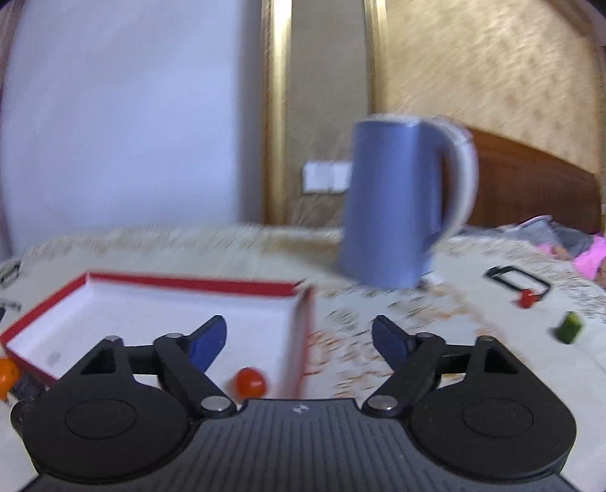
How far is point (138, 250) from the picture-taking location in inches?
19.62

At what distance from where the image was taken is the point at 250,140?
0.877 metres

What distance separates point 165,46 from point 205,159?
47.1 centimetres

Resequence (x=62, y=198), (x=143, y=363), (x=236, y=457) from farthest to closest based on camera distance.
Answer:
(x=62, y=198), (x=143, y=363), (x=236, y=457)

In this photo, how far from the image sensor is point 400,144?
317mm

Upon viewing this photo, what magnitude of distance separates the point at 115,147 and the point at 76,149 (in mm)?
186

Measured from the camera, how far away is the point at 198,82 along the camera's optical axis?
2.565 feet

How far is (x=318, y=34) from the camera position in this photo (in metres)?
0.720

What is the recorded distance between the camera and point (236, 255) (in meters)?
0.479

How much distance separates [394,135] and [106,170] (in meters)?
0.960

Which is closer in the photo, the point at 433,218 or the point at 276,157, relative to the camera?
the point at 433,218

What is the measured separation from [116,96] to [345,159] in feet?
2.773

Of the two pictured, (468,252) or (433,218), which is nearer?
(433,218)

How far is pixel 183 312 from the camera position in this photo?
0.297 metres

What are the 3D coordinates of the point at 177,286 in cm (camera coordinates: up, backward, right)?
(-4.0, -31.1, -14.6)

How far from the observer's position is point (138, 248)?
0.510m

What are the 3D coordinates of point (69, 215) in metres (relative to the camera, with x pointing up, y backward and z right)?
(0.143, -0.821, -0.891)

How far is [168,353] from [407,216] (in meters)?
0.323

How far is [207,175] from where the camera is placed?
0.889m

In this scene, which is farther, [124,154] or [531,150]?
[531,150]

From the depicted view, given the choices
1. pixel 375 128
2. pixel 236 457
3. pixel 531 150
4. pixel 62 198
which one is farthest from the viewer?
pixel 531 150

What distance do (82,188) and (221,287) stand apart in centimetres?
91.7

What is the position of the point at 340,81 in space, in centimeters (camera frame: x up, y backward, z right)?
(54.8, -78.2, 12.7)
